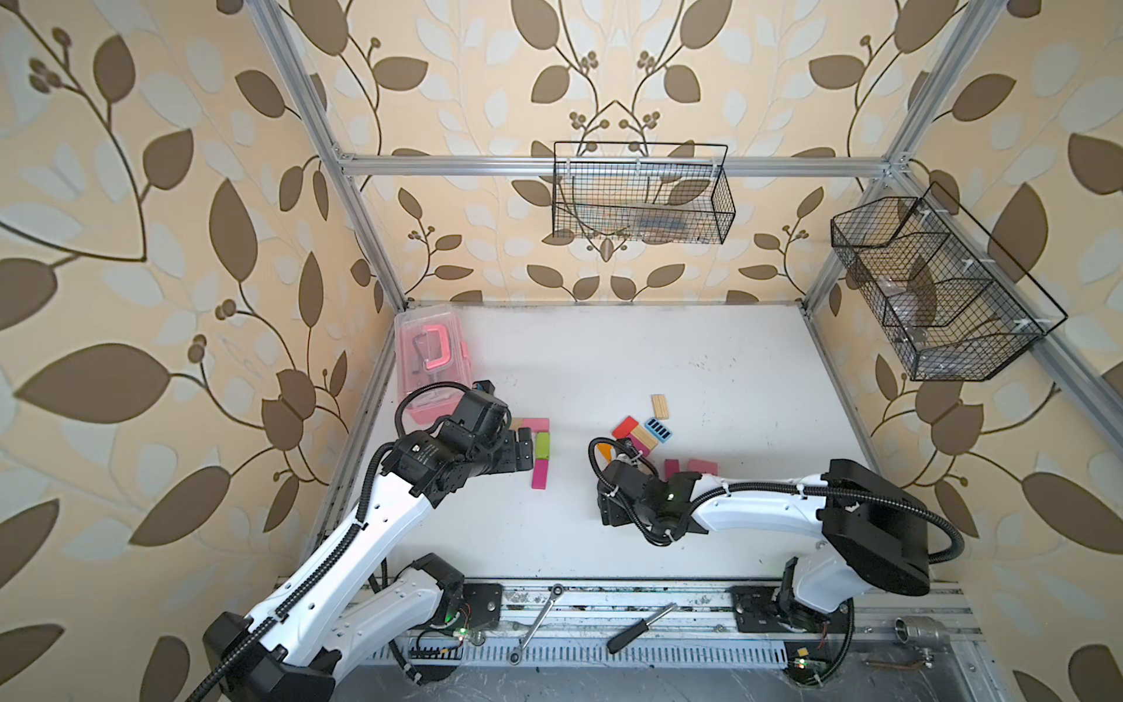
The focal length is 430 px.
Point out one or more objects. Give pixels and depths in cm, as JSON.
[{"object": "silver wrench on rail", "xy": [558, 591], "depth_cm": 77.3}, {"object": "black handled screwdriver", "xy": [643, 627], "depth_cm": 72.6}, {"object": "metal pipe fitting", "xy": [923, 630], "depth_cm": 69.4}]
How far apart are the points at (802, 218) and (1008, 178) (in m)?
0.387
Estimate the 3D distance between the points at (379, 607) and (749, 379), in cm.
89.0
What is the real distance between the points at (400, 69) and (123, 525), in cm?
82.6
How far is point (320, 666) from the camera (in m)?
0.443
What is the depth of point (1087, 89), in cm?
60.1
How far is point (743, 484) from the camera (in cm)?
55.5
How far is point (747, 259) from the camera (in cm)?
113.8
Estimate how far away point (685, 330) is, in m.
1.218
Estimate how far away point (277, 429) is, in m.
0.756
